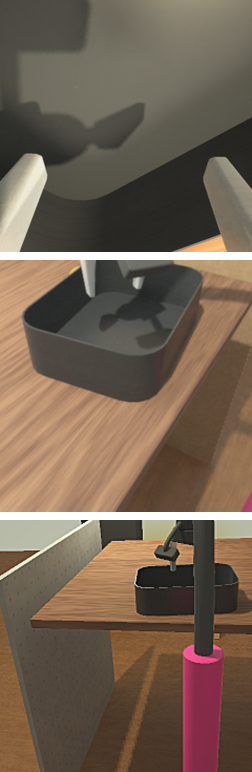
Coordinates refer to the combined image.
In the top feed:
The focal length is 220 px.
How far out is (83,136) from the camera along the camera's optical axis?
0.648 ft

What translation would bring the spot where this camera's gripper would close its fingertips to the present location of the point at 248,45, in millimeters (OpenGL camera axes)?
(86, 76, -48)

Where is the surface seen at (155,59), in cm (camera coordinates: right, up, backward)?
(2.1, 4.8, -15.5)

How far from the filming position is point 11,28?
0.141 meters

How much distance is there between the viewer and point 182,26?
0.468ft

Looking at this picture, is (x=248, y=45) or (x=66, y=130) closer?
(x=248, y=45)

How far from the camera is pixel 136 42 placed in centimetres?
14.8

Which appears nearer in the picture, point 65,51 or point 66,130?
point 65,51

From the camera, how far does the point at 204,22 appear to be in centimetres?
14.1

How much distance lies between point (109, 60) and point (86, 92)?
0.032m

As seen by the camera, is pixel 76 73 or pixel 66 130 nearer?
pixel 76 73

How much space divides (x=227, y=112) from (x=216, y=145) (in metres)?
0.032

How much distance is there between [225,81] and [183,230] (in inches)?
4.69

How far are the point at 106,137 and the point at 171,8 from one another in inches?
4.51

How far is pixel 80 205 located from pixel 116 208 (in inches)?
1.97

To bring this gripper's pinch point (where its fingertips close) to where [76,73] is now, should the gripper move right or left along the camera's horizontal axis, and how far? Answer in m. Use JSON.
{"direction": "left", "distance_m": 0.036}

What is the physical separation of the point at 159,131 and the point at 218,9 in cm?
10.3

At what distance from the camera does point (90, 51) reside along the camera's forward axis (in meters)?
0.151

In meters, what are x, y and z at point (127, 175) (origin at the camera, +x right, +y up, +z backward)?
(0.001, -0.053, -0.232)

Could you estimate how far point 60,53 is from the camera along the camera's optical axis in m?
0.152

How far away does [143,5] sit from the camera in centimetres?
13.5

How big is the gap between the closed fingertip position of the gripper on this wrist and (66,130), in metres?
0.106

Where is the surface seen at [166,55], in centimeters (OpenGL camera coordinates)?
(2.9, 5.0, -15.4)

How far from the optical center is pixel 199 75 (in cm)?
16.4
